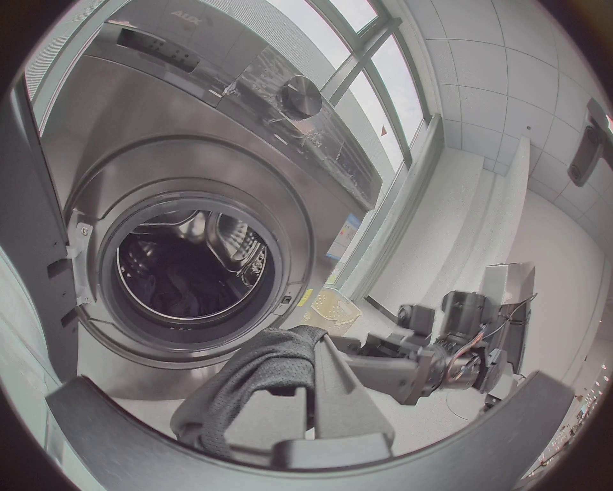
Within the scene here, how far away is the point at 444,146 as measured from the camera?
195.1 cm

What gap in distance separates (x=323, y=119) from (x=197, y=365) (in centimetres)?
55.4

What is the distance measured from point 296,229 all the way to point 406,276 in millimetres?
2339

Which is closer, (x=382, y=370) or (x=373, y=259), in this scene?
(x=382, y=370)

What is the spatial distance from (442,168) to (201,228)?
304.9 cm

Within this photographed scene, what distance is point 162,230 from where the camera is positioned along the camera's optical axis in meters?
0.375

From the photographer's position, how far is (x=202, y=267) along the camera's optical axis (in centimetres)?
45.0

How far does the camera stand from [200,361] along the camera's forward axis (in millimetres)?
292

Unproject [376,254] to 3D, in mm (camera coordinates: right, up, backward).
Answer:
(813, -112, -1819)

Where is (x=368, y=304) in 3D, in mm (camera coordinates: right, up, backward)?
(907, -866, -2233)

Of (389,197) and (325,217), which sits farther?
(389,197)

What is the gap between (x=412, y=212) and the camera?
2040mm

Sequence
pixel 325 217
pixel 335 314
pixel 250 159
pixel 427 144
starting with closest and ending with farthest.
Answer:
pixel 250 159, pixel 325 217, pixel 335 314, pixel 427 144

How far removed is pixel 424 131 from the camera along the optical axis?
1683mm

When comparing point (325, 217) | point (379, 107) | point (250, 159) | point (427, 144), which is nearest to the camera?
point (250, 159)

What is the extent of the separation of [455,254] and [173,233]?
270.8cm

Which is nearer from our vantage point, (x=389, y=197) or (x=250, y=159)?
(x=250, y=159)

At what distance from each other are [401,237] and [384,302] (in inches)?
38.40

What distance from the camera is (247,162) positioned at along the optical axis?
196 mm

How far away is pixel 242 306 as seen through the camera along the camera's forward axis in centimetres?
37.3

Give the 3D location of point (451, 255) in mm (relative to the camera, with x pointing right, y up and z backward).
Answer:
(1937, -143, -1752)

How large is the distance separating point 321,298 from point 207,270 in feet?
2.303

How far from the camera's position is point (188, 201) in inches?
6.80
